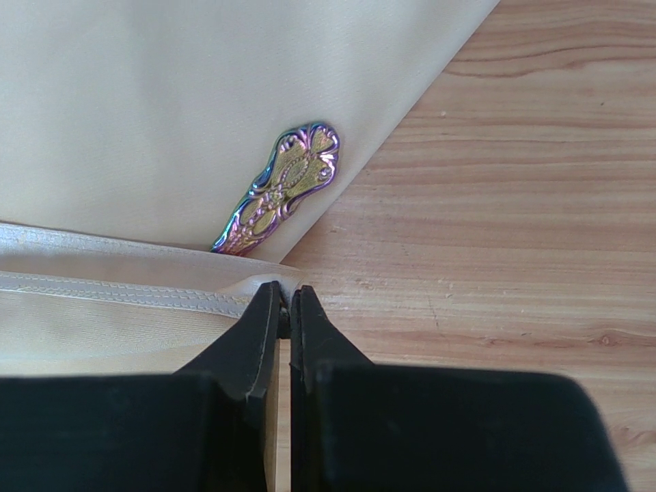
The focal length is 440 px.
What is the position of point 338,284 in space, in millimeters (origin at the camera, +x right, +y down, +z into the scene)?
(4, 17, 196)

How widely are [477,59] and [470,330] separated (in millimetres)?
117

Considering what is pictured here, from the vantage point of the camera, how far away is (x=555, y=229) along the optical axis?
20.0 cm

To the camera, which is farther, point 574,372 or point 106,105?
point 574,372

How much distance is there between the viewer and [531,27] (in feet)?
0.565

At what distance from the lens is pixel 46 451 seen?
2.9cm

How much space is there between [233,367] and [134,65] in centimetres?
13.2

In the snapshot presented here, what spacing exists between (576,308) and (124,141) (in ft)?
0.693

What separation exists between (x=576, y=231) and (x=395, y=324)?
3.45 inches

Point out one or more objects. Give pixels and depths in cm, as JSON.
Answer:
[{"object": "napkin", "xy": [108, 123], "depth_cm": 16.3}]

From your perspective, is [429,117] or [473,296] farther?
[473,296]

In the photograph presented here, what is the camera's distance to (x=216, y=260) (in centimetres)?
17.9

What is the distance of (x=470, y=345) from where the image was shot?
21.3 cm

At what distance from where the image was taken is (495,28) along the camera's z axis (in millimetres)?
171

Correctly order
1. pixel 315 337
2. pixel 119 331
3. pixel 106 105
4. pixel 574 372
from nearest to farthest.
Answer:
pixel 315 337 < pixel 106 105 < pixel 119 331 < pixel 574 372

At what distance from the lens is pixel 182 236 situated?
17.9 centimetres

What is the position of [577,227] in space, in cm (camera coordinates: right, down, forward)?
(10.7, -0.8, 20.1)

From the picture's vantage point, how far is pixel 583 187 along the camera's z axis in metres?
0.195
